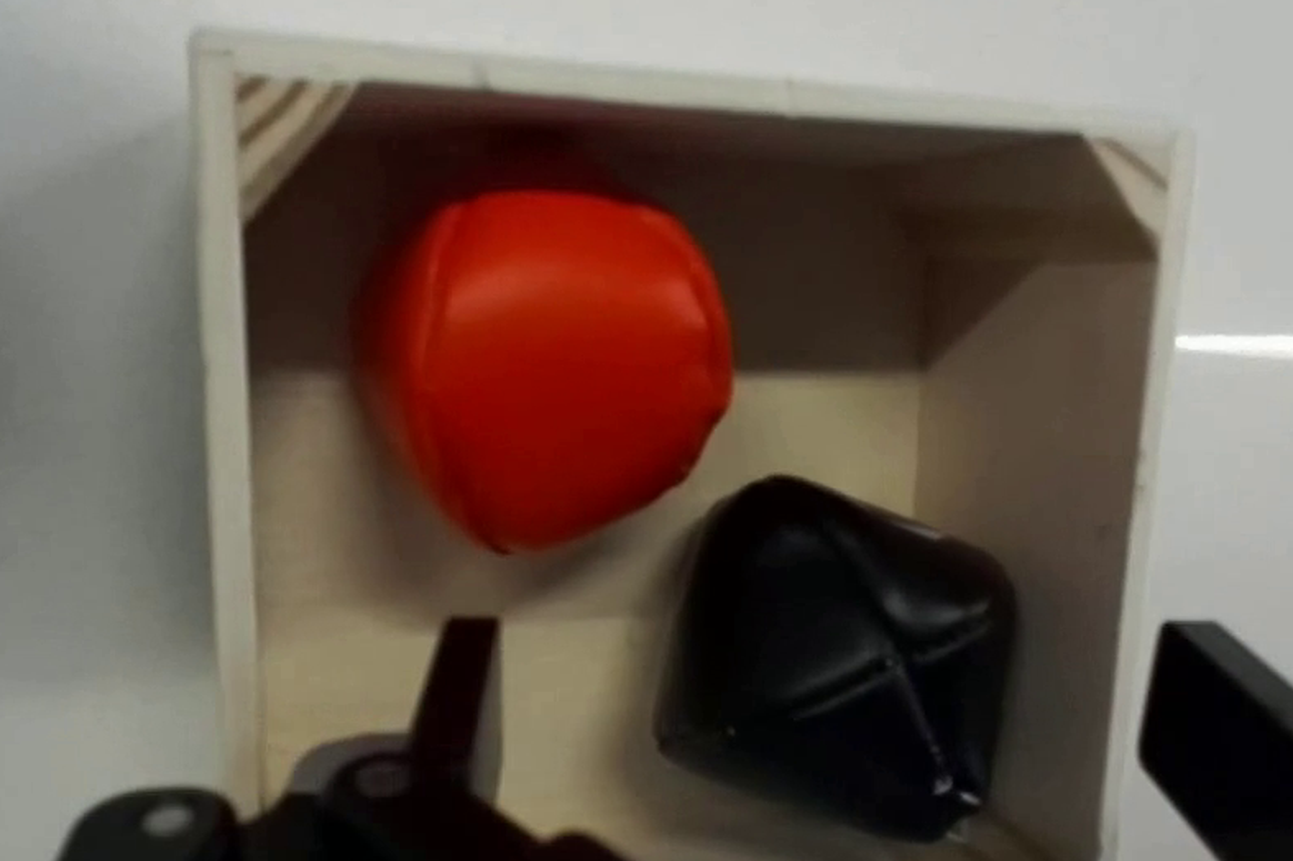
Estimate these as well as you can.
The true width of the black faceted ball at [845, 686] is 0.053 m.
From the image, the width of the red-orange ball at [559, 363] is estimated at 0.050 m.
